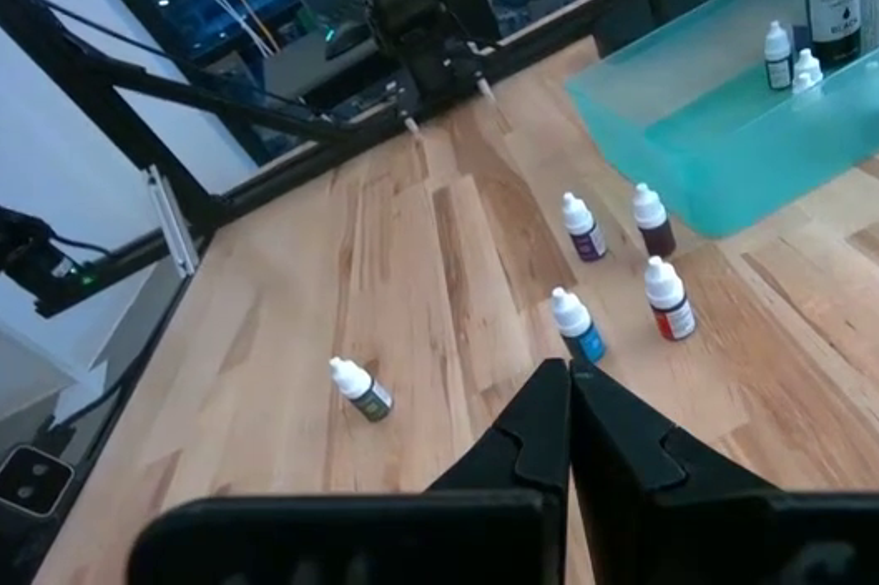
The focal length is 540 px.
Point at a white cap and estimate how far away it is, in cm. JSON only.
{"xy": [650, 213], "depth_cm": 31.1}
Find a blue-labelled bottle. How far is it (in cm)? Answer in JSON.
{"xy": [575, 326], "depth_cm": 27.4}
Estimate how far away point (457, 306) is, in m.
0.380
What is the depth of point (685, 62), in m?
0.434
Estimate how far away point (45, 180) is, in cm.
238.1
